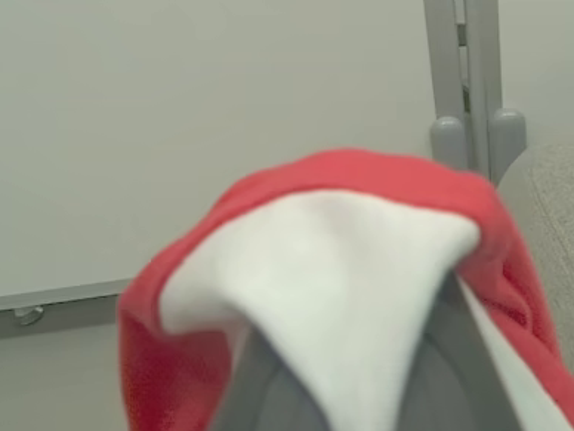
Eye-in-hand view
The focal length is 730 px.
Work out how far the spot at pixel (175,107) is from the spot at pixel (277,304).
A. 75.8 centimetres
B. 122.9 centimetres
A. 75.8 centimetres
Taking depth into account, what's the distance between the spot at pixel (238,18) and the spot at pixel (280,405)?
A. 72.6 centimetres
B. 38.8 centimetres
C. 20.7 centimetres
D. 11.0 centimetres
A. 72.6 centimetres
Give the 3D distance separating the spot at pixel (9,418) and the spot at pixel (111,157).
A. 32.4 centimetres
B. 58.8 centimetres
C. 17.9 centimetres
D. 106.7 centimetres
A. 32.4 centimetres
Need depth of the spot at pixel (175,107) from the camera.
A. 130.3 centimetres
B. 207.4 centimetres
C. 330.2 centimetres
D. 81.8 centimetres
D. 81.8 centimetres
